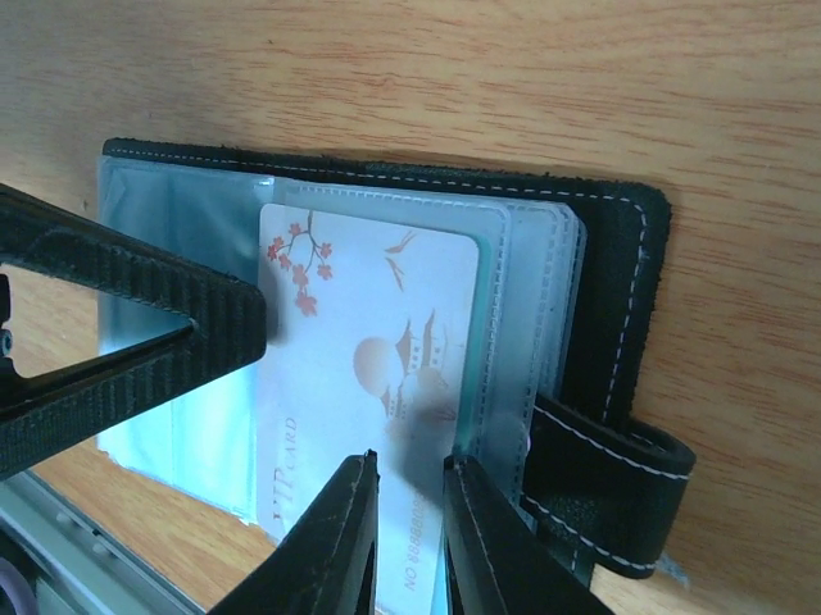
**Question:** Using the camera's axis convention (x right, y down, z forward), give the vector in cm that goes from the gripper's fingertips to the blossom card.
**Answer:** (-0.9, -2.1, 0.8)

